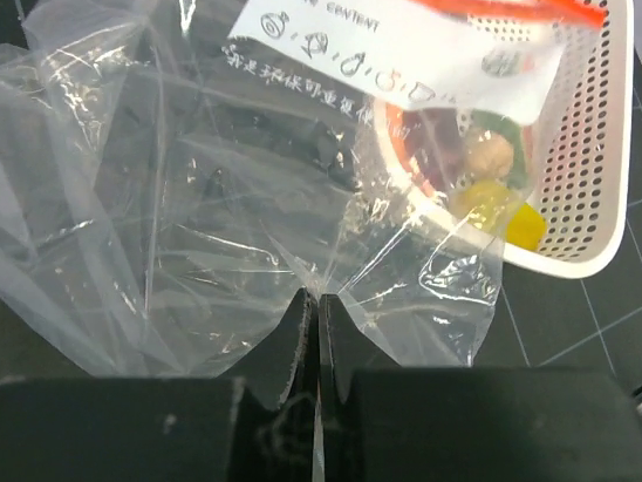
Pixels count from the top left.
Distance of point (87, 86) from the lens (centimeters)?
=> That's 30.3 cm.
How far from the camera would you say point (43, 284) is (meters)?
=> Close to 0.277 m.
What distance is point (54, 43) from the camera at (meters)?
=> Depth: 0.303 m.
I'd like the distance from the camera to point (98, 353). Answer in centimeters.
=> 27.9 cm, roughly.
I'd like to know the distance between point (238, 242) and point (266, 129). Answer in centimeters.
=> Just about 8.5 cm.
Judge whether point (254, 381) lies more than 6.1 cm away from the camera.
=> Yes.
